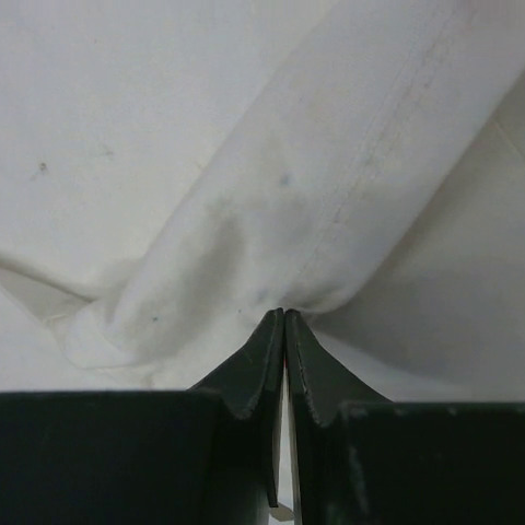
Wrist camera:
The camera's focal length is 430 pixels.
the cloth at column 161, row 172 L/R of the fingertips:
Left
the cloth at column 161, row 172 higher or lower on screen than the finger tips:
Higher
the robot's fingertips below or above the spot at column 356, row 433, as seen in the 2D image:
Above
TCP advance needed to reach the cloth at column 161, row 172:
46 millimetres
